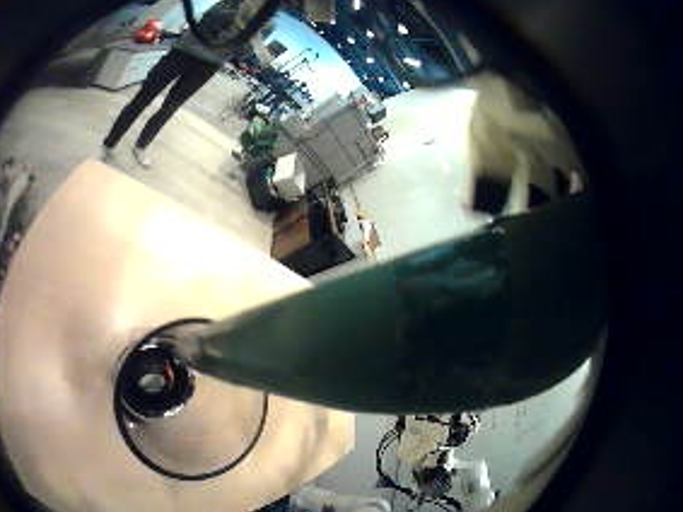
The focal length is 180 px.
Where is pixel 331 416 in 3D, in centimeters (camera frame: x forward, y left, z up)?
(52.8, -0.6, -60.1)

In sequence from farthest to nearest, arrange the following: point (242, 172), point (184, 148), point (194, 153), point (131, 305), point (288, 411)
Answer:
point (242, 172) > point (194, 153) > point (184, 148) > point (288, 411) > point (131, 305)

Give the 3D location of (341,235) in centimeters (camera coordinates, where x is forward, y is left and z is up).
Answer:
(157.6, -0.4, 17.5)

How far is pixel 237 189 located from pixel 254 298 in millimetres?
1681

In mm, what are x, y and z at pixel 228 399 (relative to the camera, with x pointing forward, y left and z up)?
(136, 122, -165)

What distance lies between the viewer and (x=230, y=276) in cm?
38.7

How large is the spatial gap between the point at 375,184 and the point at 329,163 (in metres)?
0.57

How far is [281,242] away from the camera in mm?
1733

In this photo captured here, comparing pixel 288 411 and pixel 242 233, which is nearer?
pixel 288 411

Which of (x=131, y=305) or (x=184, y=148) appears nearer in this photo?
(x=131, y=305)

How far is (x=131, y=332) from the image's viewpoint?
0.454 ft

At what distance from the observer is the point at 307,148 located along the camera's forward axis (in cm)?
188.1

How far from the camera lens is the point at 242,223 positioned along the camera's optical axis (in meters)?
1.52

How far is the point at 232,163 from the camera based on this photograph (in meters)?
1.75

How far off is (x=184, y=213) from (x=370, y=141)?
6.967 ft

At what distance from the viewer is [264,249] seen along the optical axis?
1.67m

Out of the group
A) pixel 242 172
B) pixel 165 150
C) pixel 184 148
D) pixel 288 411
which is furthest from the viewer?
pixel 242 172

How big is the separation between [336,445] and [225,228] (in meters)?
1.64

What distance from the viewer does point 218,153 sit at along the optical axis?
1583 mm

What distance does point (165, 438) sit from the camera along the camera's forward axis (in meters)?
0.06

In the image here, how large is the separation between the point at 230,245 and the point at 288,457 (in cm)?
62.9

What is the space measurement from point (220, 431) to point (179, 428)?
5.0cm

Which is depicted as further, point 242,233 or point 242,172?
point 242,172
